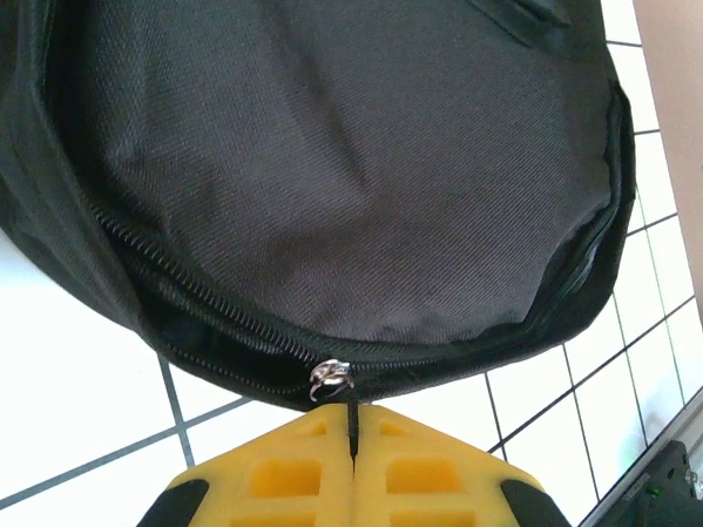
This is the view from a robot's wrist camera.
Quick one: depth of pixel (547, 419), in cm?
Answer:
Approx. 35.7 cm.
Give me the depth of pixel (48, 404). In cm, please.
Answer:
Approx. 17.3 cm.
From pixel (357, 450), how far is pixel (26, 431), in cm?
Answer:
Approx. 15.8 cm.
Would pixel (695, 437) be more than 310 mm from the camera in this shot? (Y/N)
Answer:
Y.
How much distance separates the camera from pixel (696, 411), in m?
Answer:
Approx. 0.520 m.
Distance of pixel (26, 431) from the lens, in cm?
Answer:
Approx. 16.9 cm.
